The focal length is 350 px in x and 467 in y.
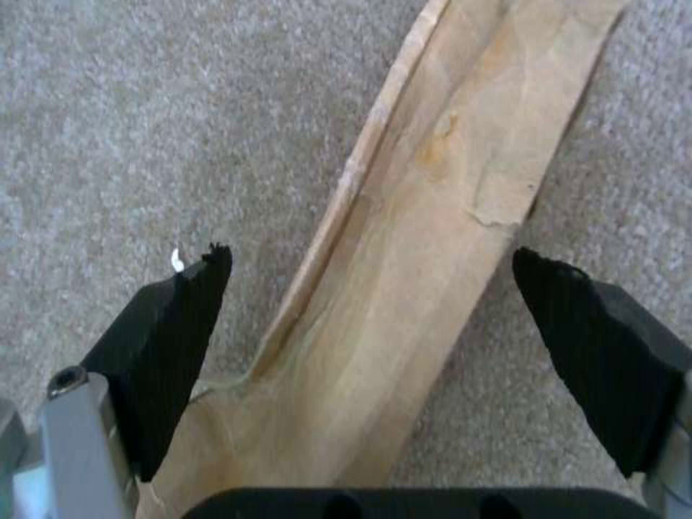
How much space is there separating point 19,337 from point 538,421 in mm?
221

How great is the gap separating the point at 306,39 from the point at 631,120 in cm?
13.0

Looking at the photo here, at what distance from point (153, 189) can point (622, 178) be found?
0.190 m

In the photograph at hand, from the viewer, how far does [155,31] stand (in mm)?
152

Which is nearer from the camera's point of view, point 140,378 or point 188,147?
point 140,378

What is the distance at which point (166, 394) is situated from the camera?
0.083m

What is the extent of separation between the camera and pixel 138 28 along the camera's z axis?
15.3 cm

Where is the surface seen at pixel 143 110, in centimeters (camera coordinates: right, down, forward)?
(-8.9, -5.0, 15.2)

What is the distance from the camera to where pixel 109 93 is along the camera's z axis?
0.154 metres

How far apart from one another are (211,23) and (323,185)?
73 millimetres

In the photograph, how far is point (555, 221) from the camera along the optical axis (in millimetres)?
135

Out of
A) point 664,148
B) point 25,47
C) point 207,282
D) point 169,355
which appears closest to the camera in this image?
point 169,355

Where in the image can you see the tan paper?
[432, 215]

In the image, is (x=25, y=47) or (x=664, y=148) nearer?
(x=664, y=148)

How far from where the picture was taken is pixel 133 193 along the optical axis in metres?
0.152

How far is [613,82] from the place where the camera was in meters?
0.134

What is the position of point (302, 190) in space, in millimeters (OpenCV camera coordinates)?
(-18, -22, 145)

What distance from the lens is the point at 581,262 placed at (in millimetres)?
134
